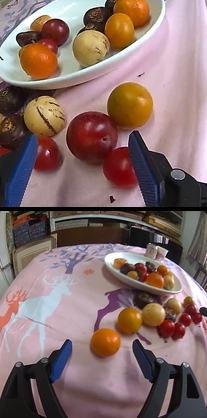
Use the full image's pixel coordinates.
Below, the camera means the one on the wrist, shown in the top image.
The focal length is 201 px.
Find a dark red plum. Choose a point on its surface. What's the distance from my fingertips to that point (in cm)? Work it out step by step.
Where the fingertips would meet: at (85, 140), depth ≈ 12.9 cm
Dark red plum: at (92, 136), depth ≈ 13.8 cm
Forward = object depth − fingertip depth = 13.8 − 12.9 = 0.9 cm
Right of the fingertips ≈ 0.5 cm
Down from the fingertips ≈ 0.0 cm
Distance = √(forward² + right² + down²) = √(0.9² + 0.5² + 0.0²) = 1.0 cm
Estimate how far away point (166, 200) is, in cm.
6.4
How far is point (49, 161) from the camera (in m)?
0.154
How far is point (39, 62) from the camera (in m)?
0.222
